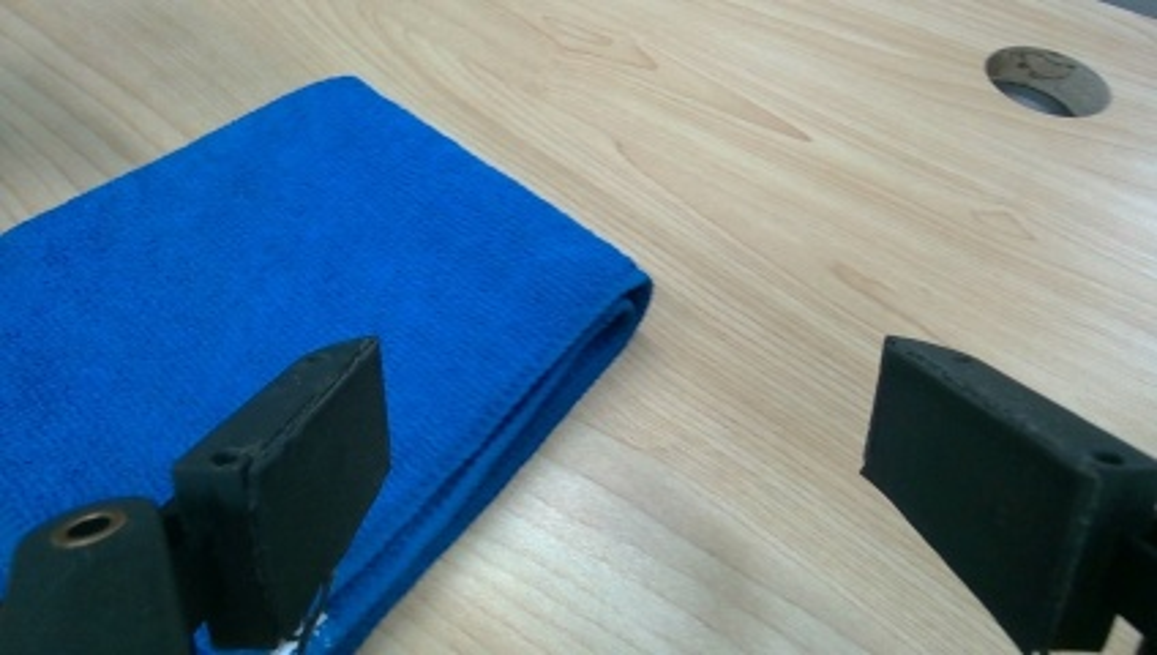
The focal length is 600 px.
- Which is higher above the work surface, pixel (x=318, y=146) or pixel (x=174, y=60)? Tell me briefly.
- The one that's higher is pixel (x=318, y=146).
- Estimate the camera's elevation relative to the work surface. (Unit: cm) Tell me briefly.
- The camera is 15.2 cm above the work surface.
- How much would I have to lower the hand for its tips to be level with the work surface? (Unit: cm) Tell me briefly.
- To bring its tips level with the work surface, the hand must descend 5.4 cm.
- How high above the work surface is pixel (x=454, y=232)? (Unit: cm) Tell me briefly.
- Relative to the work surface, the height of pixel (x=454, y=232) is 2.5 cm.
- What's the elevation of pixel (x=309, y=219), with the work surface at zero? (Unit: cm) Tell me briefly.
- Measured up from the work surface, pixel (x=309, y=219) is at 2.2 cm.
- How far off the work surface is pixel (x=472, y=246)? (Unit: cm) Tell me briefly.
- Relative to the work surface, the height of pixel (x=472, y=246) is 2.5 cm.
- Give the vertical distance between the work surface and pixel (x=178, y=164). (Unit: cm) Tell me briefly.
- Relative to the work surface, the height of pixel (x=178, y=164) is 2.6 cm.
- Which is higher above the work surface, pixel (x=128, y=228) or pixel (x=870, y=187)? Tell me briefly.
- Of pixel (x=128, y=228) and pixel (x=870, y=187), pixel (x=128, y=228) is higher.
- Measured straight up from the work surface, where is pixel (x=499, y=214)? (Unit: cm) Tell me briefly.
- Relative to the work surface, the height of pixel (x=499, y=214) is 2.7 cm.
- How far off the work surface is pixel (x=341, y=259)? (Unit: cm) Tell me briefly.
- Measured up from the work surface, pixel (x=341, y=259) is at 2.0 cm.
